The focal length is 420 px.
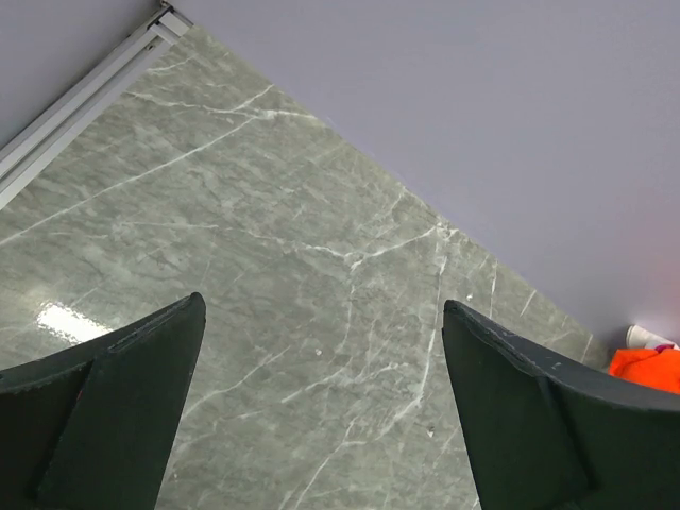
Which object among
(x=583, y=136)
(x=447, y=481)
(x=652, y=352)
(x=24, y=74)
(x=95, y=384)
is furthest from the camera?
(x=652, y=352)

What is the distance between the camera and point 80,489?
0.08 m

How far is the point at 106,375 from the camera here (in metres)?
0.09

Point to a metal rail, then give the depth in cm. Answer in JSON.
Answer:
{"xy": [80, 105], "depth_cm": 41.6}

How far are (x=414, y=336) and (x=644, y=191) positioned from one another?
31.0 cm

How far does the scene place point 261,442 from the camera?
1.332 ft

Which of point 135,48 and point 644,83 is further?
point 135,48

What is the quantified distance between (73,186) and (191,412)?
24.0 centimetres

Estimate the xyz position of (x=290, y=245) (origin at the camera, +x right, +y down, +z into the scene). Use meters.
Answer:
(-0.055, -0.014, 0.482)

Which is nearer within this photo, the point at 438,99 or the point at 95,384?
the point at 95,384

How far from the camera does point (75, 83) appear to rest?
1.401ft

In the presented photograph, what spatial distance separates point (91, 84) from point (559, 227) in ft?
1.92

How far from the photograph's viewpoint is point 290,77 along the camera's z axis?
525 mm

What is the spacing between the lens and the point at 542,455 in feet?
0.25

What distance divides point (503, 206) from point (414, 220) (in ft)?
0.39

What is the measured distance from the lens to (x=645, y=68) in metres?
0.37

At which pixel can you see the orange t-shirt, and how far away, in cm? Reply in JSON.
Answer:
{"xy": [647, 367], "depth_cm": 57.0}

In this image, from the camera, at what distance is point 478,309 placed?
0.60 m

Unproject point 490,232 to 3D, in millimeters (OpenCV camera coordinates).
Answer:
(225, -38, 616)
